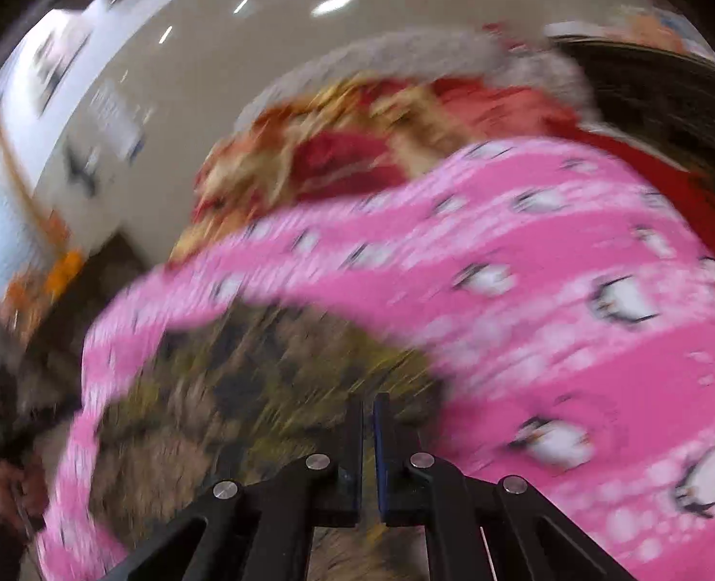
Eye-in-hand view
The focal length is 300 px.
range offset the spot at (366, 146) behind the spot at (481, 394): 0.45m
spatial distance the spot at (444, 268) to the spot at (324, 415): 0.15m
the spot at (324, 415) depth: 0.19m
